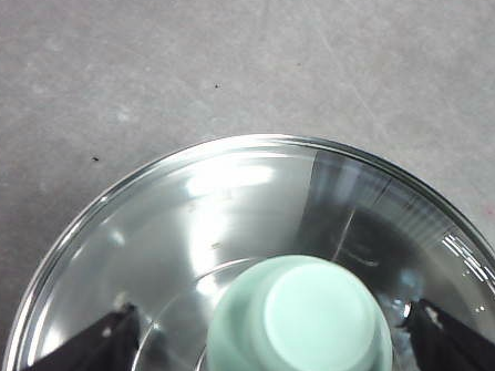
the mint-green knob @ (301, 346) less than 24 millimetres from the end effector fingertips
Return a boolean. True
